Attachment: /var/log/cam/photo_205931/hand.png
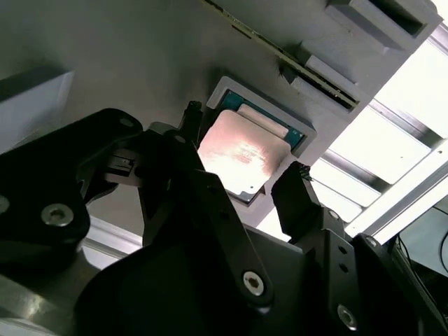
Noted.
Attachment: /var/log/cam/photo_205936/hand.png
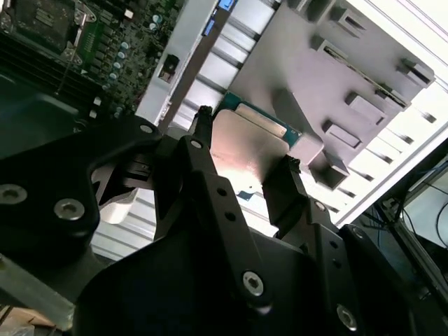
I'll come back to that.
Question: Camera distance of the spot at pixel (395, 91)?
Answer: Roughly 34.0 cm.

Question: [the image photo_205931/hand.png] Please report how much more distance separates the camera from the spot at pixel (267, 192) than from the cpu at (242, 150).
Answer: I'd say 2.9 cm.

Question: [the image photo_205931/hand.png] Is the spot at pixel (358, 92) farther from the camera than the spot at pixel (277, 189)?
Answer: no

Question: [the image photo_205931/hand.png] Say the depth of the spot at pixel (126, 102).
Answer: About 15.1 cm from the camera.

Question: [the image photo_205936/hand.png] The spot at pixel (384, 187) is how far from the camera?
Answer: Its depth is about 45.6 cm.

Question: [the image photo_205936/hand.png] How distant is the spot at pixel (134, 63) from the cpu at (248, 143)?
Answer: Somewhere around 25.8 cm.

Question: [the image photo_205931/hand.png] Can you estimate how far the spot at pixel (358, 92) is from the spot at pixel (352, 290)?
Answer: They're about 8.4 cm apart.

